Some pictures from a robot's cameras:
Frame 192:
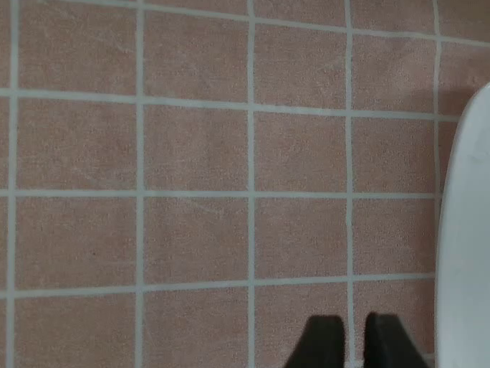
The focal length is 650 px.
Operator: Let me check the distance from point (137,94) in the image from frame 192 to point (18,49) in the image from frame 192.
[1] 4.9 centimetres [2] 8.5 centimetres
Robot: [1]
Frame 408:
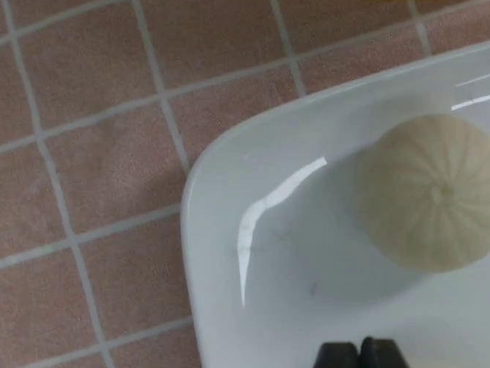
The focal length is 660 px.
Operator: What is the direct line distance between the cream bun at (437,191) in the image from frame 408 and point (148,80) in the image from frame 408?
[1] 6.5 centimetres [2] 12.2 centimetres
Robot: [2]
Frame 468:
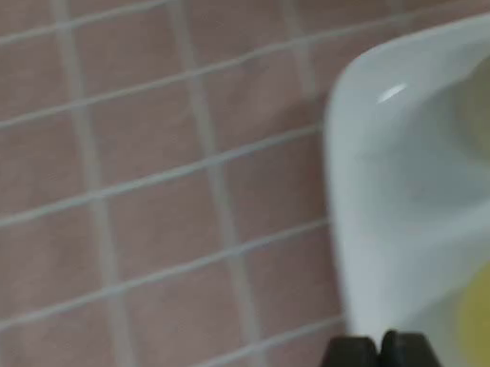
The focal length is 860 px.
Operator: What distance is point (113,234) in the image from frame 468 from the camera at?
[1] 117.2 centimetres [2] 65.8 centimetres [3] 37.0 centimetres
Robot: [3]
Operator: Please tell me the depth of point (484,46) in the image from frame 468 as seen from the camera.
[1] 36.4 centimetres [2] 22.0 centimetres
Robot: [1]
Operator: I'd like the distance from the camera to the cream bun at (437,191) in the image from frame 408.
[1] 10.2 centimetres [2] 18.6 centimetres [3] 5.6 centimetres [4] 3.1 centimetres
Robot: [2]
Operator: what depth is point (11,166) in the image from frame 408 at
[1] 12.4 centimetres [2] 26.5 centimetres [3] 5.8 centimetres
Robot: [2]
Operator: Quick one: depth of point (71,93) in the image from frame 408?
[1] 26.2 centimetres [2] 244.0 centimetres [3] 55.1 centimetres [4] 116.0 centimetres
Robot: [1]
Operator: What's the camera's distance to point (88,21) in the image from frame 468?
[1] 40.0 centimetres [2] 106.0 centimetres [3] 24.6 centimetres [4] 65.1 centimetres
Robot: [1]
